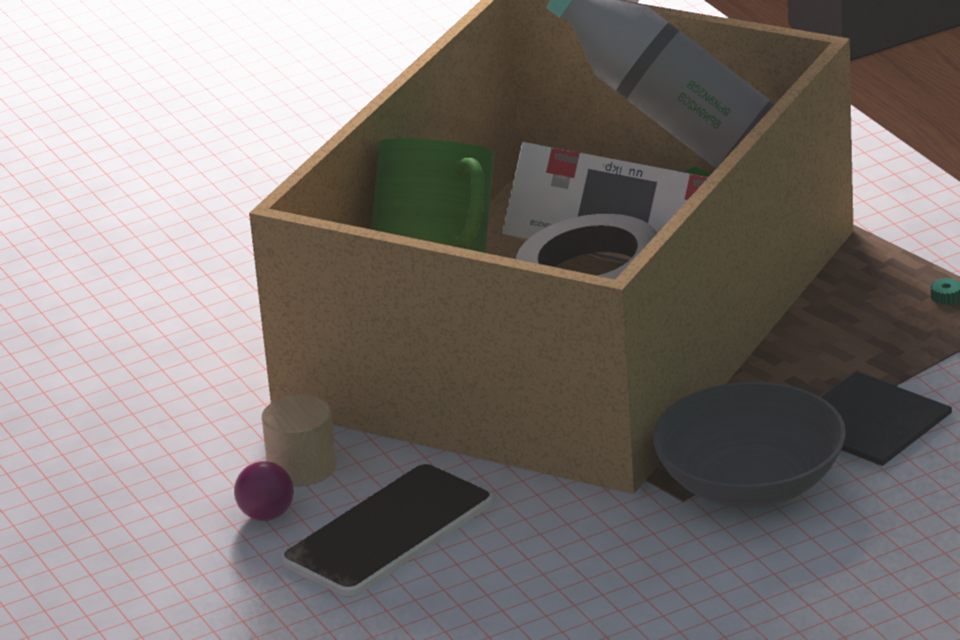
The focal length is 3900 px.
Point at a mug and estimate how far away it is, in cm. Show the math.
Position in the image: (434, 191)
Edges: (428, 241), (437, 140)
Size in pixels = √((437 - 428)² + (241 - 140)²) = 101 px
Physical size ≈ 7.5 cm
Depth = focal length · physical size / size in pixels = 3900 · 7.5 / 101 = 289.6 cm
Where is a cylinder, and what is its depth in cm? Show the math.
Position in the image: (300, 438)
Edges: (294, 395), (304, 485)
Size in pixels = √((304 - 294)² + (485 - 395)²) = 91 px
Physical size ≈ 6.7 cm
Depth = focal length · physical size / size in pixels = 3900 · 6.7 / 91 = 287.1 cm
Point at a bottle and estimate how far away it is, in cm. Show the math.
Position in the image: (666, 75)
Edges: (627, 98), (679, 31)
Size in pixels = √((679 - 627)² + (98 - 31)²) = 85 px
Physical size ≈ 6.4 cm
Depth = focal length · physical size / size in pixels = 3900 · 6.4 / 85 = 293.6 cm
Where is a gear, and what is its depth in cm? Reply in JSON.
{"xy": [945, 291], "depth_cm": 296.7}
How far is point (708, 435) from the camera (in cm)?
281.0
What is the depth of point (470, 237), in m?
2.872
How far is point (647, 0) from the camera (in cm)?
344.8
